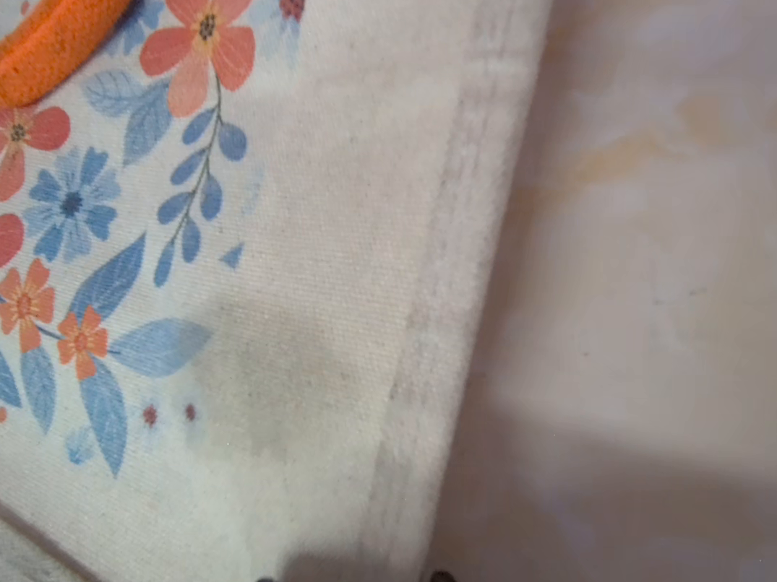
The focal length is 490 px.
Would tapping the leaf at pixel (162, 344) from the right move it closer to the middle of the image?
No.
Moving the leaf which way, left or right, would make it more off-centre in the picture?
Left.
